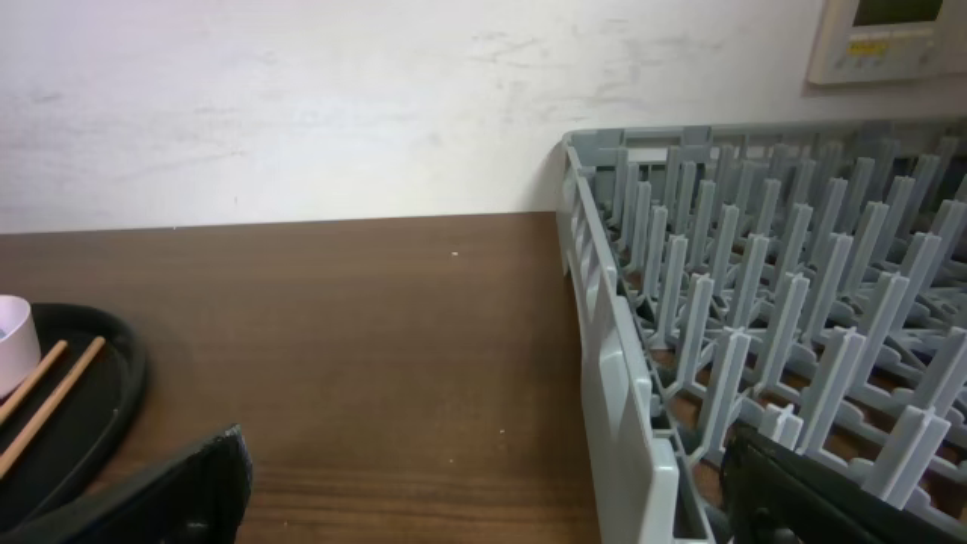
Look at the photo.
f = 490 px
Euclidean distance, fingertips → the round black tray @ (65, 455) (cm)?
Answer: 35.2 centimeters
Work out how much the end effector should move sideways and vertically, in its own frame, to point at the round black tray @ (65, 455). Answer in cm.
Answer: 26.6 centimeters left, then 16.6 centimeters down
